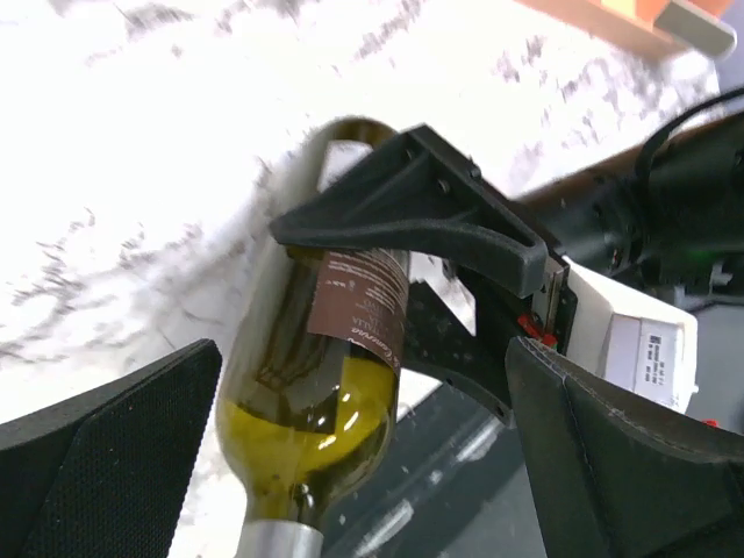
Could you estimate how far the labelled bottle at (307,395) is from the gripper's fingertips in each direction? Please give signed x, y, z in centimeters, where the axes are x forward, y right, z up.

3.0, -2.1, -2.1

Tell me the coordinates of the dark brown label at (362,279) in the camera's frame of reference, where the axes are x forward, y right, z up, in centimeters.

21.1, -1.0, 0.2

